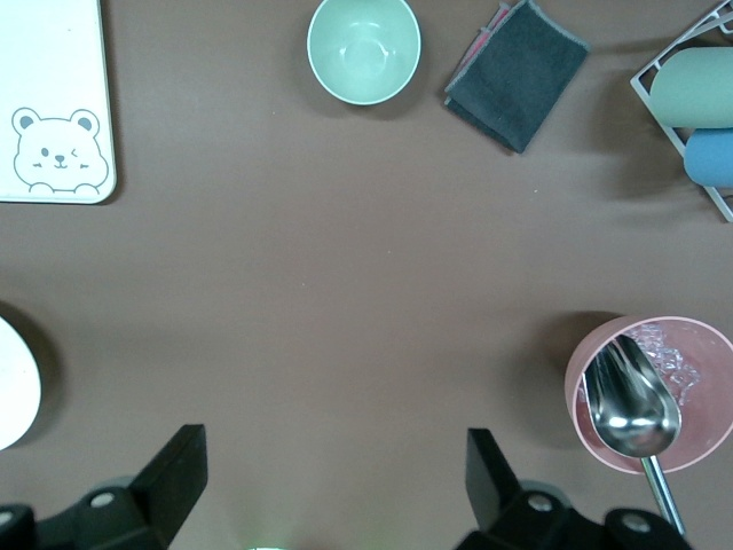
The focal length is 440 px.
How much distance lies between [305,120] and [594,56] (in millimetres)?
344

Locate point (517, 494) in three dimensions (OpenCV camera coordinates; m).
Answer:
(0.037, 0.055, 0.112)

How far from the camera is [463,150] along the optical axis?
1.742 ft

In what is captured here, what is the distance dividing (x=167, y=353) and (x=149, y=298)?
0.254 feet

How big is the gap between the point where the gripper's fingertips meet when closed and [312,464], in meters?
0.503

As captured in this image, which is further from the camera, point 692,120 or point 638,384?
point 638,384

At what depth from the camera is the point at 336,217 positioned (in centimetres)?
54.9

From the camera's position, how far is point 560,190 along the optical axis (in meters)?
0.539

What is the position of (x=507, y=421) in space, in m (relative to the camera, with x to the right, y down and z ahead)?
(0.189, 0.197, 0.601)

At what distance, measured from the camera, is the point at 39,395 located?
0.566m

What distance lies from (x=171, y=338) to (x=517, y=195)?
1.575 feet

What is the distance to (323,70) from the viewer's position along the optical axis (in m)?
0.488

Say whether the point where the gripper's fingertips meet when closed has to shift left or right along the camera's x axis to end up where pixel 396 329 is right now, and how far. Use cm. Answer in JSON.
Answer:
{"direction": "right", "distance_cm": 4.7}

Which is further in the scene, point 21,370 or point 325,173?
point 21,370

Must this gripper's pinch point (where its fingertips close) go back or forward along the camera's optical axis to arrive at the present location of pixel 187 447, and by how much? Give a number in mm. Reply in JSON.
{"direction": "back", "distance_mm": 30}

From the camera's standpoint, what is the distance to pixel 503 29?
49.0 centimetres

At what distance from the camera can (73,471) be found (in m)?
0.626

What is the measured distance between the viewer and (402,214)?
54.7 centimetres

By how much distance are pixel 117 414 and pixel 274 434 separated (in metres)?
0.219

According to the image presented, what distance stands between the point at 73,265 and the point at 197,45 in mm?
317

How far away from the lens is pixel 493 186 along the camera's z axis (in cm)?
53.9

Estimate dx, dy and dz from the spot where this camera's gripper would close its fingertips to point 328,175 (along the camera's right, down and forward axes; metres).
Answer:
(-0.039, -0.182, 0.375)

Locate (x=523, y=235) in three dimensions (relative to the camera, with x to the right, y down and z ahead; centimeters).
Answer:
(19.2, -5.1, 55.1)

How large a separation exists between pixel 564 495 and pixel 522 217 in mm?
401

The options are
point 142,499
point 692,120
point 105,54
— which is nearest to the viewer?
point 142,499

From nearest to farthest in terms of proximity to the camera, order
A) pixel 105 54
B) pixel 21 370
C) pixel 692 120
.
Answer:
pixel 692 120 < pixel 105 54 < pixel 21 370
